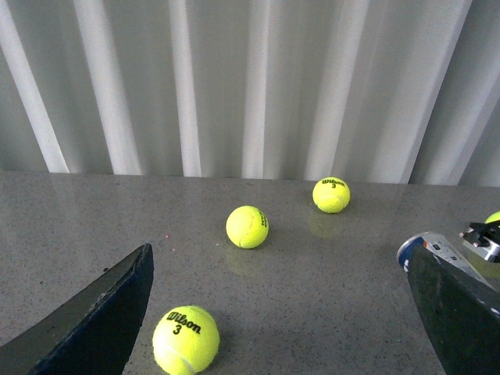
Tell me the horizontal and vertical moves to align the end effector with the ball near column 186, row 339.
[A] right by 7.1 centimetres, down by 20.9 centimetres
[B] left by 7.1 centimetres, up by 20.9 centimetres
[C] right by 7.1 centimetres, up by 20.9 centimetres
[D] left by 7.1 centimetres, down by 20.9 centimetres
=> [D]
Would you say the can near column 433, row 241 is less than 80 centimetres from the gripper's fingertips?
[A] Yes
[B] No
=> [A]
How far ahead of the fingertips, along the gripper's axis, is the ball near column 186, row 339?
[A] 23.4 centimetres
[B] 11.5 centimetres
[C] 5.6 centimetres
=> [B]
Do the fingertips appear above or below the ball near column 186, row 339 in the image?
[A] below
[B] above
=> [B]
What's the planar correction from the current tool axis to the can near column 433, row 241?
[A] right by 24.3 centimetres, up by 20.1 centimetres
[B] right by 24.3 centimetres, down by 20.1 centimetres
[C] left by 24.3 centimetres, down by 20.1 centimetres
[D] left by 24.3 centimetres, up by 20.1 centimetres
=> [B]
